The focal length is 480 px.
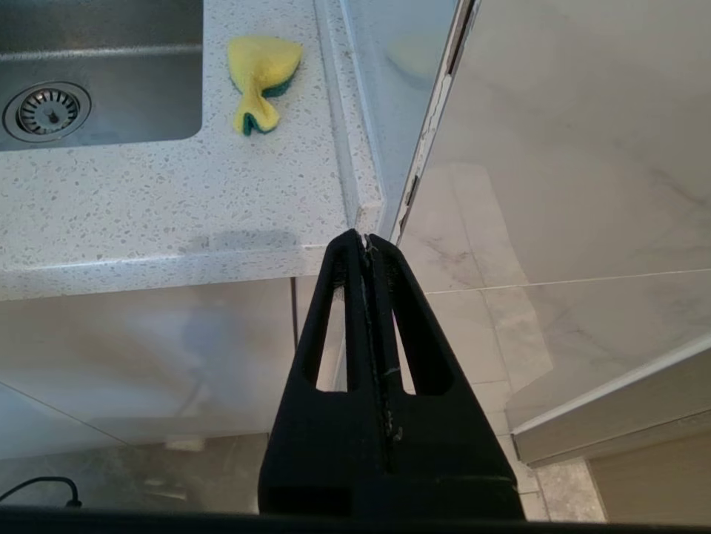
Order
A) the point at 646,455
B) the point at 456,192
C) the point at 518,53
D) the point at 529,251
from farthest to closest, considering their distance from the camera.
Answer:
the point at 646,455
the point at 529,251
the point at 456,192
the point at 518,53

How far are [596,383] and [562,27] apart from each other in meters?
0.682

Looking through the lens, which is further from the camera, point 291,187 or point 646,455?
point 646,455

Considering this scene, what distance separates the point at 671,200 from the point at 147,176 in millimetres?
331

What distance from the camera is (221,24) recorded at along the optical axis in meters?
0.402

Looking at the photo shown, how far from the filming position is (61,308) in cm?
37.6

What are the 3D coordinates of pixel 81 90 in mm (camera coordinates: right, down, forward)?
(-380, -244, 631)

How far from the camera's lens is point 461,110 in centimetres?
21.1

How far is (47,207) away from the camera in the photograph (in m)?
0.289

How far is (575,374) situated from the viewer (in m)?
0.685

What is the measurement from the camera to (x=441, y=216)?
282 millimetres

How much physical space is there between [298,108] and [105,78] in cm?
44.9

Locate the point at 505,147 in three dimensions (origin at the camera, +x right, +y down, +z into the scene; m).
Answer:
(0.072, -0.058, 0.238)

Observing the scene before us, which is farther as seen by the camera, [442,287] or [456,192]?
[442,287]

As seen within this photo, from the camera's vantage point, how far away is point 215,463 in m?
1.058

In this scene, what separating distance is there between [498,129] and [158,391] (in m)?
0.591

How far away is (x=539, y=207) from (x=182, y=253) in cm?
21.4

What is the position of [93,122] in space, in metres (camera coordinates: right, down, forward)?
(-0.348, -0.192, 0.608)

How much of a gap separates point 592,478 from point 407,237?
3.371 ft

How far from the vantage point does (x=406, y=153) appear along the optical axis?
24.1cm

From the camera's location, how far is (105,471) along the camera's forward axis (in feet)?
3.384

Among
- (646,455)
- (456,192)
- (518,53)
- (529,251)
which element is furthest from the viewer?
(646,455)

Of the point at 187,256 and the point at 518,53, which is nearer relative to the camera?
the point at 518,53
